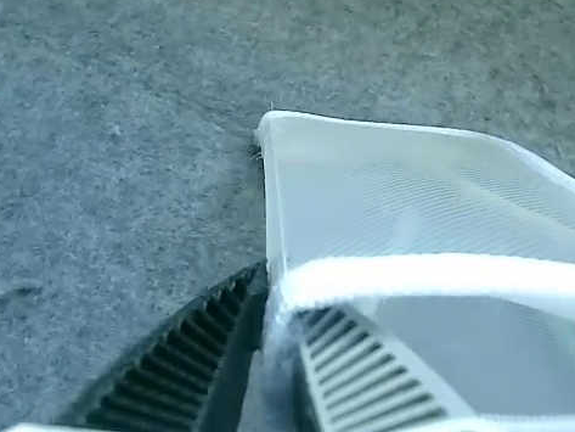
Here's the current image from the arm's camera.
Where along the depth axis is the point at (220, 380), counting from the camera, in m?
0.099 m.

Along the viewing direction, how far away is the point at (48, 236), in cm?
28.9 cm.

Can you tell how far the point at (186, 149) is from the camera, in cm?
29.9 cm.

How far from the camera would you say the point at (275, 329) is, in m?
0.111 m.

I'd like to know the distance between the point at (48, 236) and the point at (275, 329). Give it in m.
0.217 m.

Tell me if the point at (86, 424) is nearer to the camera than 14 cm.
Yes.

